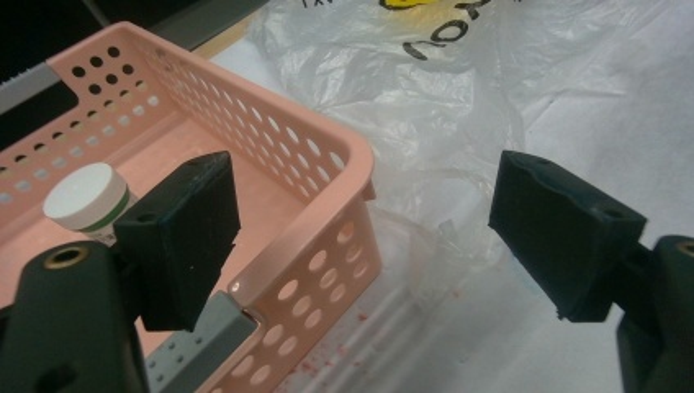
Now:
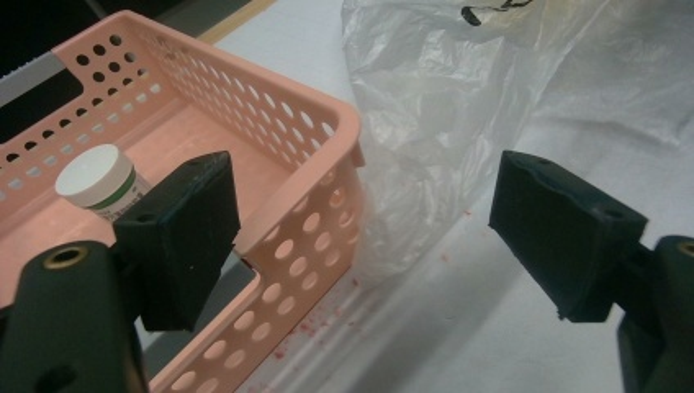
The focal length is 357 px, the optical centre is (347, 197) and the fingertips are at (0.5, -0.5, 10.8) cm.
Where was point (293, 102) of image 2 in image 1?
[299, 128]
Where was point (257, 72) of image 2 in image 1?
[259, 94]
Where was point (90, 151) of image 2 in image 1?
[83, 169]
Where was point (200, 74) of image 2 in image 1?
[199, 90]
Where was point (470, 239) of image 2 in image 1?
[484, 275]
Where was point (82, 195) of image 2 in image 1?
[72, 218]
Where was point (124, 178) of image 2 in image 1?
[117, 200]
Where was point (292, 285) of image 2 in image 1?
[294, 325]
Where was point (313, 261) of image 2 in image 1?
[318, 298]
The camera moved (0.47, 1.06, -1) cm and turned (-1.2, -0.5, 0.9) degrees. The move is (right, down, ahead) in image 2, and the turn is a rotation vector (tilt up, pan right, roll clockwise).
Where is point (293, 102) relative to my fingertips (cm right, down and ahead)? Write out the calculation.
In image 1: (299, 128)
Lens distortion: small
With the camera's turn undone = (299, 128) rotated by (1.2, 0.5, -0.9) degrees = (301, 121)
Disparity in y = 121 - 102 = 19 px
Pixels from centre = 121 - 197 = -76 px
Depth = (focal length · move down - pixels from centre · move ahead) / disparity = (357 · 1.06 - (-76) · (-1)) / 19 = (378.42 - 76) / 19 = 302.42 / 19 = 15.9 cm
Right of the camera = (x - centre x) · depth / focal length = (293 - 347) · 15.9 / 357 = -2.4 cm
Down from the camera = (y - centre y) · depth / focal length = (102 - 197) · 15.9 / 357 = -4.2 cm
Offset = (right, down, depth) - fingertips = (-2.4, -4.2, 15.9) - (0.5, -0.5, 10.8) = (-2.9, -3.7, 5.1) cm
Between the fingers? no
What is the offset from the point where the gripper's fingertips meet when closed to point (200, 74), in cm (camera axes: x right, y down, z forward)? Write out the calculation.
In image 1: (199, 90)
Lens distortion: small
With the camera's turn undone = (199, 90) rotated by (1.2, 0.5, -0.9) degrees = (200, 85)
Disparity in y = 85 - 74 = 11 px
Pixels from centre = 85 - 197 = -112 px
Depth = (focal length · move down - pixels from centre · move ahead) / disparity = (357 · 1.06 - (-112) · (-1)) / 11 = (378.42 - 112) / 11 = 266.42 / 11 = 24.2 cm
Right of the camera = (x - centre x) · depth / focal length = (200 - 347) · 24.2 / 357 = -10.0 cm
Down from the camera = (y - centre y) · depth / focal length = (74 - 197) · 24.2 / 357 = -8.3 cm
Offset = (right, down, depth) - fingertips = (-10.0, -8.3, 24.2) - (0.5, -0.5, 10.8) = (-10.5, -7.8, 13.4) cm
Between the fingers? no
